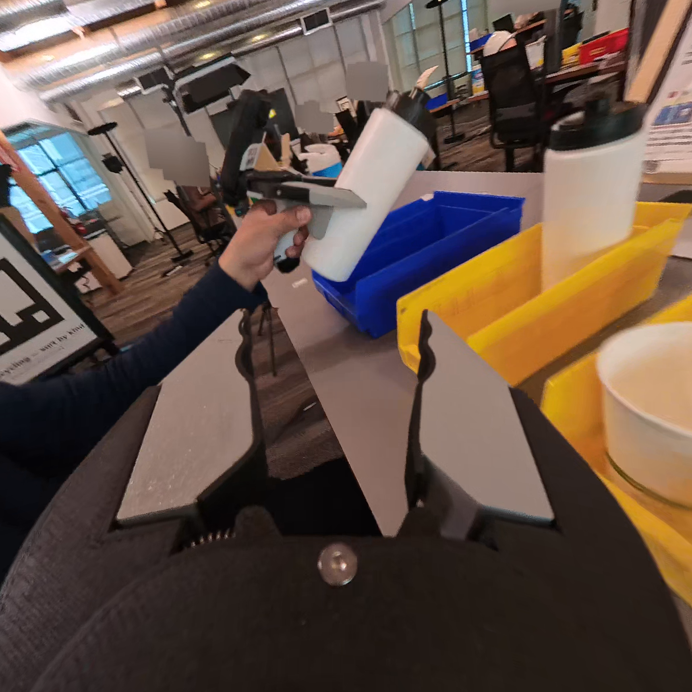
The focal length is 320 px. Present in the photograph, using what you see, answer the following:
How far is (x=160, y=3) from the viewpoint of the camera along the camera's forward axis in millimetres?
4445

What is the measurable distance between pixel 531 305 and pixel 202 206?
402.6 cm

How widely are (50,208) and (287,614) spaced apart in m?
5.688

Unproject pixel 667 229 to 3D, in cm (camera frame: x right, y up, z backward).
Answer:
(31.0, 11.4, -32.2)

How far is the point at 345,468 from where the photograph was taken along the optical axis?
0.547 meters

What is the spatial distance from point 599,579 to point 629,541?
0.011 metres

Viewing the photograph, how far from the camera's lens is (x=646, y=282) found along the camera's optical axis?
0.359 meters

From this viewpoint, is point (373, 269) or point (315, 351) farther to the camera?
point (373, 269)

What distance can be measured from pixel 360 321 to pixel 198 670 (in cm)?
42.5

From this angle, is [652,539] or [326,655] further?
[652,539]

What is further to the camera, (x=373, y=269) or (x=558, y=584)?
(x=373, y=269)

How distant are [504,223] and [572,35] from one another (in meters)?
5.706

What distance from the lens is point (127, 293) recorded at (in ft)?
14.684

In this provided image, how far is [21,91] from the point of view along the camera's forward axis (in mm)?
4472

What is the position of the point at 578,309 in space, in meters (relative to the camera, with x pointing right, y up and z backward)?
(0.223, 0.036, -0.319)

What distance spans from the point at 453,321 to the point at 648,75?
37.6cm

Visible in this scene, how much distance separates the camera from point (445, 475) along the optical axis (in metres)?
0.068

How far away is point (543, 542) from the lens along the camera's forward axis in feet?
0.190

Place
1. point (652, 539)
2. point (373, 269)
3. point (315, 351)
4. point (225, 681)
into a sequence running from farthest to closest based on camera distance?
point (373, 269), point (315, 351), point (652, 539), point (225, 681)

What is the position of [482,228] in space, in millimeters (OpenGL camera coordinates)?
(190, 166, -458)

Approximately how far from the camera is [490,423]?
8.1 centimetres

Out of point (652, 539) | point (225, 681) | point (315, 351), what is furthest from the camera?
point (315, 351)

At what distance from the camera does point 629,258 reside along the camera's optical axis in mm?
314
